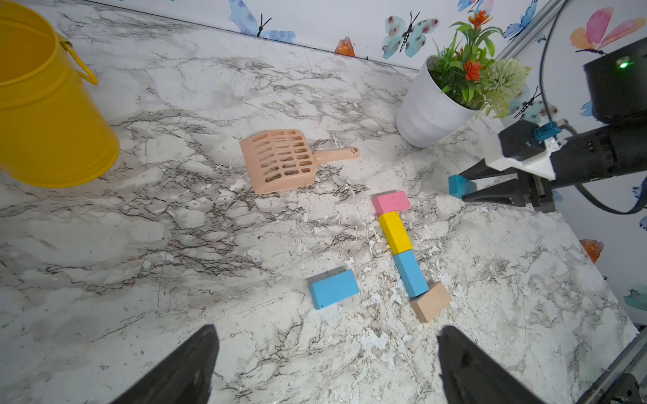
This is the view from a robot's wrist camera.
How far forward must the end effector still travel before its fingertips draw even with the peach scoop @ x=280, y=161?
The peach scoop @ x=280, y=161 is 24.5 cm ahead.
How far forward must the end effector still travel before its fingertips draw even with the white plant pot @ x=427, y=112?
The white plant pot @ x=427, y=112 is 37.0 cm ahead.
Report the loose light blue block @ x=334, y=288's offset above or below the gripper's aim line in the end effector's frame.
The gripper's vertical error to the loose light blue block @ x=334, y=288, expressed in its own frame, is 12.2 cm down.
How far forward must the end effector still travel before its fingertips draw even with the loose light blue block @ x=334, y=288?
The loose light blue block @ x=334, y=288 is 14.3 cm ahead.
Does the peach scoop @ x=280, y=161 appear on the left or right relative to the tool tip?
Left, I think.
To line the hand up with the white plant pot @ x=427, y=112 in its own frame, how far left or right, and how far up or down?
To line the gripper up with the white plant pot @ x=427, y=112 in its own frame, it should move 18.1 cm right and 4.5 cm up.
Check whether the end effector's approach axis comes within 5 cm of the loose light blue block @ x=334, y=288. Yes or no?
No
